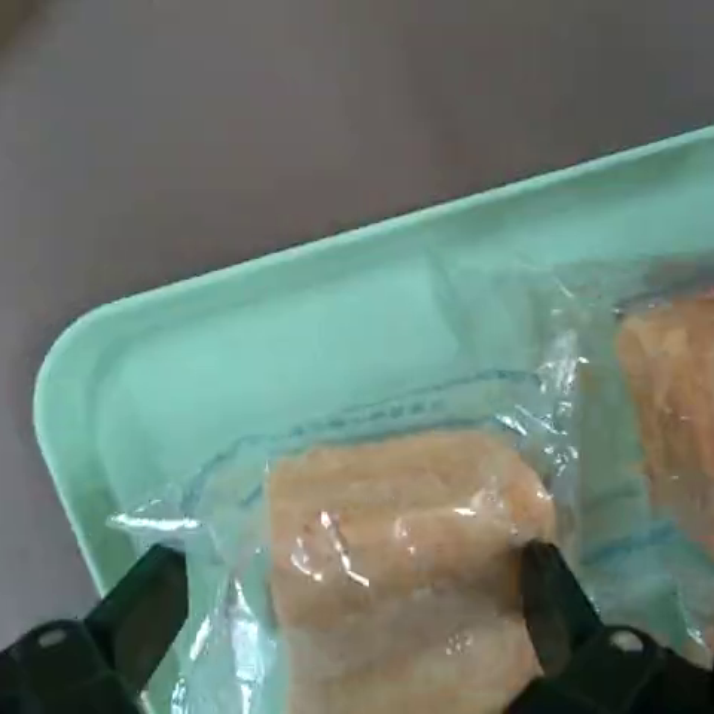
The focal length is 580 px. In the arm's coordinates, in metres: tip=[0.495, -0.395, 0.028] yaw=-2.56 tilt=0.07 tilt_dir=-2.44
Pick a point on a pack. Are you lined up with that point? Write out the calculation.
Pack: pixel (402, 513)
Going straight down, the gripper lands at: (358, 552)
Error right in the picture ≈ 0.011 m
Error up in the picture ≈ 0.017 m
Picture right, in the arm's axes = (cos(yaw), sin(yaw)) = (cos(-2.56), sin(-2.56)) = (-0.836, -0.549)
Picture up, in the arm's axes = (-sin(yaw), cos(yaw)) = (0.549, -0.836)
Move = error right × picture right + error up × picture up = 0.011 × (-0.836, -0.549) + 0.017 × (0.549, -0.836) = (0.000, -0.020) m
New position = tip + move = (0.495, -0.395) + (0.000, -0.020) = (0.495, -0.415) m
Length of the move = √(0.000² + (-0.020)²) = 0.02000 m
Lined up (within 0.02 m)? 0.02000 ≥ 0.02, so no
